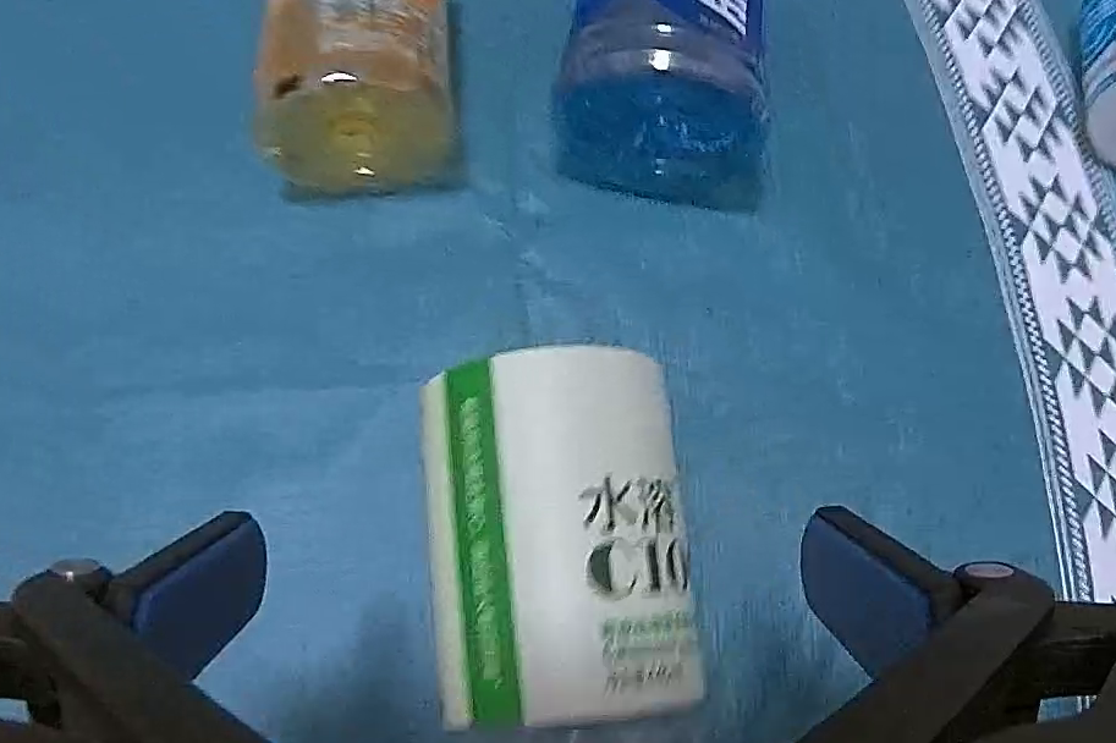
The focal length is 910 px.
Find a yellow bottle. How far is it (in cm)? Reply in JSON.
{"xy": [353, 71], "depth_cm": 23.6}
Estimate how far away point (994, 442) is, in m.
0.27
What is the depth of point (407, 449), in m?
0.26
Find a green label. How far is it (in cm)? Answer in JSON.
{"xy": [495, 677], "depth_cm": 18.3}
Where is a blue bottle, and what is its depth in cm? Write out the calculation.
Pixel: (659, 98)
Opposite edges: (573, 26), (763, 49)
Span in the image = sqrt((763 - 573)^2 + (49 - 26)^2) = 191 px
Actual span ≈ 5.5 cm
Depth = focal length * actual span / span in the image = 910 * 5.5 / 191 = 26.2 cm
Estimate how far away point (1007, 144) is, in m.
0.31
